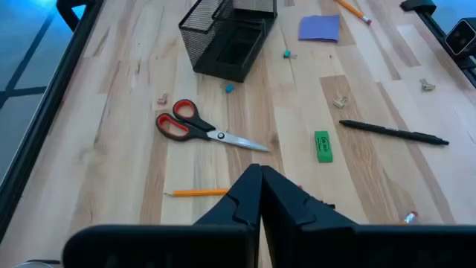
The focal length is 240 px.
Which one are the fingertips closer to: the green eraser at pixel (321, 135) or the black pen?
(A) the black pen (B) the green eraser
B

fingertips to the scissors, forward component along the tool axis only?
(A) 0.03 m (B) 0.27 m (C) 0.06 m (D) 0.12 m
B

How far should the hand move laterally to line up with the scissors?
(A) right by 0.08 m (B) left by 0.08 m
B

